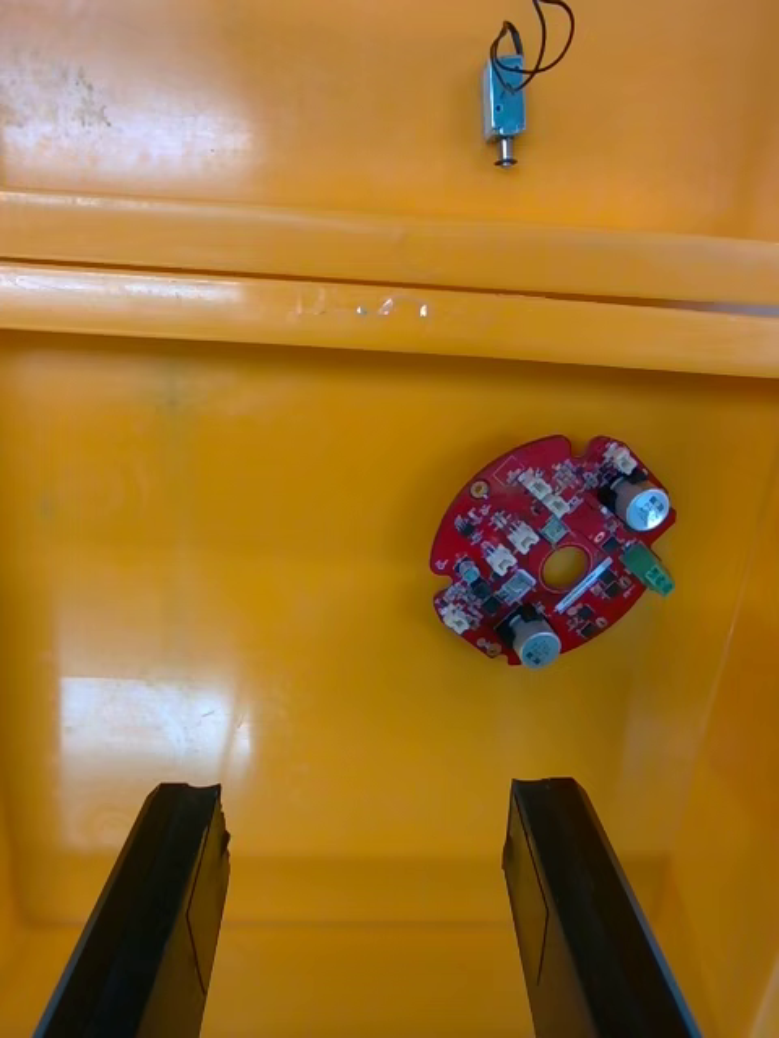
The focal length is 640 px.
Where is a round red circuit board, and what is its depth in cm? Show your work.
Pixel: (499, 542)
Endpoints: (439, 613), (658, 479)
Size in the image = √((658 - 439)² + (613 - 479)²) = 257 px
Physical size ≈ 9.0 cm
Distance from the camera = focal length · physical size / size in the image = 640 · 9.0 / 257 = 22.4 cm
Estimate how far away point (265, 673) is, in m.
0.256
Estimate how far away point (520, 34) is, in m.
0.189
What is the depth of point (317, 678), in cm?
25.8
